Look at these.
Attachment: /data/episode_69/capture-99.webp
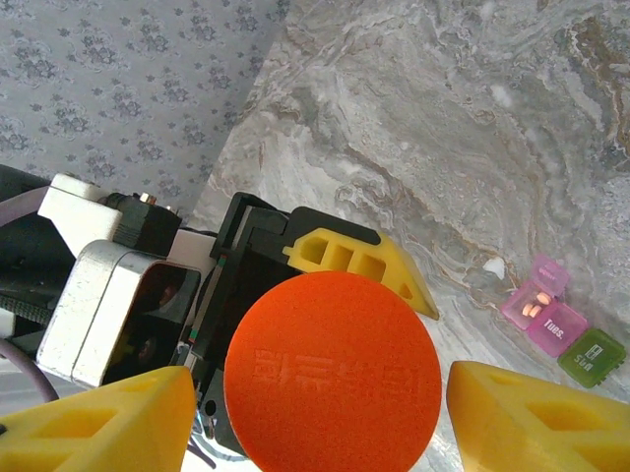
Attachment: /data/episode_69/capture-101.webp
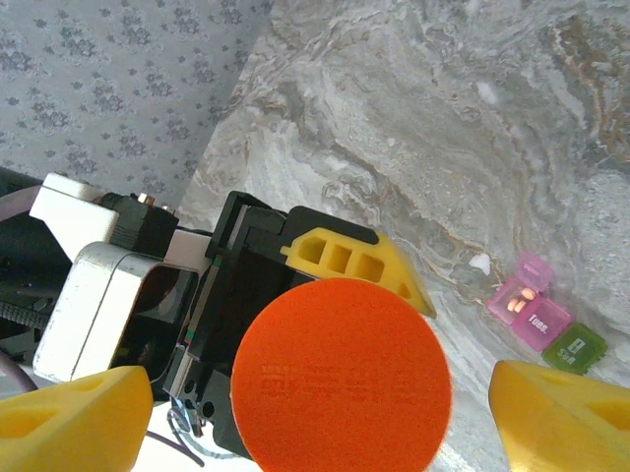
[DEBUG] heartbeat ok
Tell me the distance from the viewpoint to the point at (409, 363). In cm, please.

~8.3 centimetres

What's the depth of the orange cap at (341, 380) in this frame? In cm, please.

~8.4 centimetres

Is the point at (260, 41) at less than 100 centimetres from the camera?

yep

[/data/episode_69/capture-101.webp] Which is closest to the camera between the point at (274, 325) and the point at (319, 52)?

the point at (274, 325)

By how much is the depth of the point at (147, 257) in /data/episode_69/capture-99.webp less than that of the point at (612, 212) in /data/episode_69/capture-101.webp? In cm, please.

20.1 centimetres

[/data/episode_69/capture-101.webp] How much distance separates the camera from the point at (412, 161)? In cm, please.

~44.0 centimetres

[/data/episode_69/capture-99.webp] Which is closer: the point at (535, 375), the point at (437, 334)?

the point at (535, 375)

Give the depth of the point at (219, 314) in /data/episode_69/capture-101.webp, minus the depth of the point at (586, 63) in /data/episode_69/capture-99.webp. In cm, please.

-18.6 centimetres

